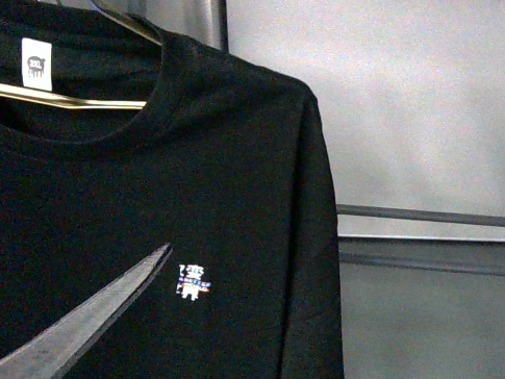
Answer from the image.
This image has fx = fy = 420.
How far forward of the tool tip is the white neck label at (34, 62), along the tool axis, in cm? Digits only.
19.9
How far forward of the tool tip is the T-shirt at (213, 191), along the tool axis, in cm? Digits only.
20.1
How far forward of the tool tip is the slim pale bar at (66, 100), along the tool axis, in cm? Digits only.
19.5
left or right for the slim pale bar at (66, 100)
left
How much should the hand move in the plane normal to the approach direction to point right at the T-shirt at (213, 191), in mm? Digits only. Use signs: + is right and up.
-82, -100
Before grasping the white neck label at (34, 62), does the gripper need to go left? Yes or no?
Yes.
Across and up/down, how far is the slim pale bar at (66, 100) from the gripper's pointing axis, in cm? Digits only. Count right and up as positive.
-17.4, -2.4
